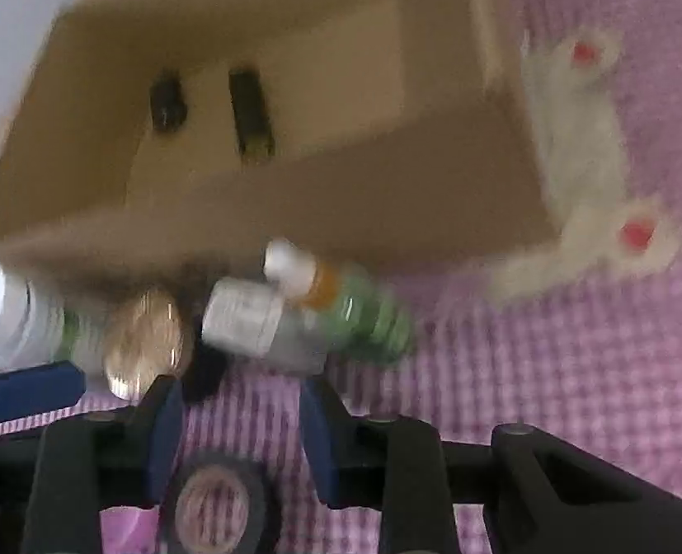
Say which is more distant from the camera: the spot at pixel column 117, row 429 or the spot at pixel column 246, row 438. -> spot at pixel column 246, row 438
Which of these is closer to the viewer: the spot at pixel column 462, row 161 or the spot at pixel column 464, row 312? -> spot at pixel column 462, row 161
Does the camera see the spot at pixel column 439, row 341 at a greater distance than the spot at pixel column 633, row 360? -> yes
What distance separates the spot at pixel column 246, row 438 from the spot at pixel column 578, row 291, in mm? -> 190
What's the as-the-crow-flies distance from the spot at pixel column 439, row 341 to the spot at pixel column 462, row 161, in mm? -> 99
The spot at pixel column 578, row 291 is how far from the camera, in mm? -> 279
